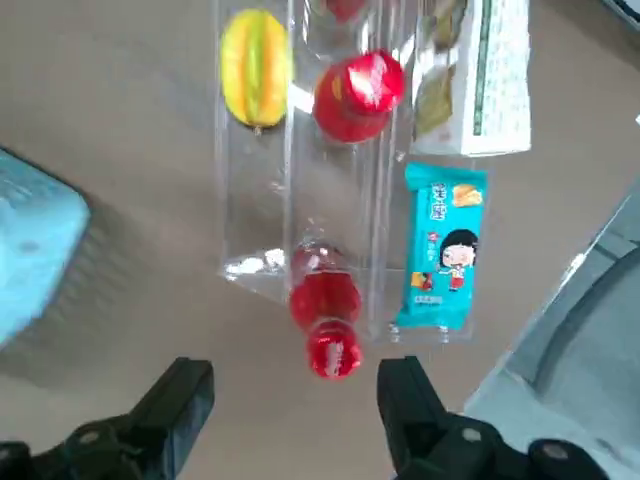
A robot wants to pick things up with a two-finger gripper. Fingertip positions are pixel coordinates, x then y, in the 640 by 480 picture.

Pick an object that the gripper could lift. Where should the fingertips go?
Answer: [[375, 250], [485, 249]]

